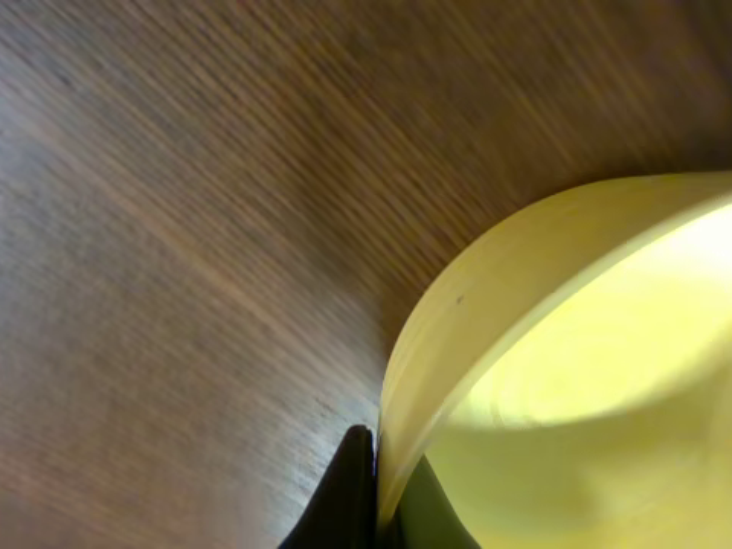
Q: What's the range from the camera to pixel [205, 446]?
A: around 12.5 cm
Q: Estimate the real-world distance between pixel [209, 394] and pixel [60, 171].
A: around 5.8 cm
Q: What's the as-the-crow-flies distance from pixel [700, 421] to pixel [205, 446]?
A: around 13.0 cm
